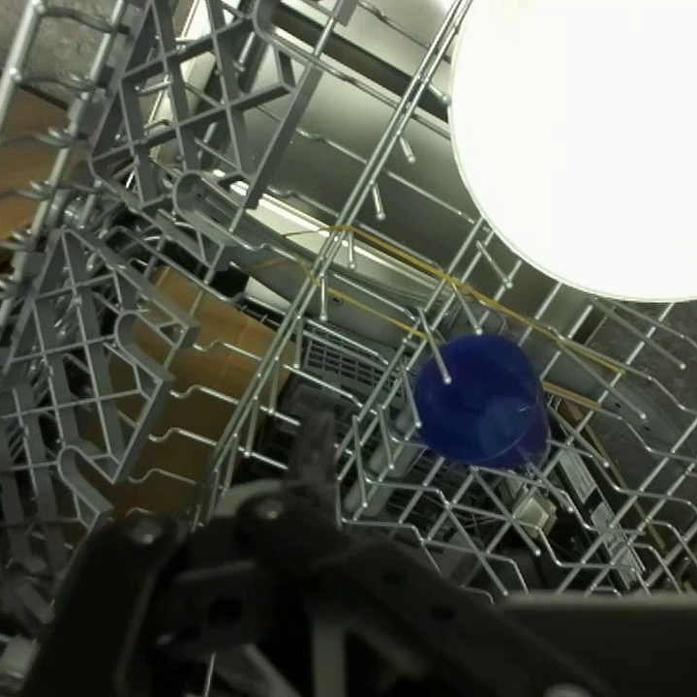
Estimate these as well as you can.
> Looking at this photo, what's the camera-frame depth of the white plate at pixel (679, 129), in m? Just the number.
0.306
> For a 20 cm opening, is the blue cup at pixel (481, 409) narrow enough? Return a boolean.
True
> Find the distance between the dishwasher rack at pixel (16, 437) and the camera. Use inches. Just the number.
13.8
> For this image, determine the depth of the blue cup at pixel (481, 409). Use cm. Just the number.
41.3
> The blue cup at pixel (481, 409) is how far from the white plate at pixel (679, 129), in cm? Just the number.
18.2
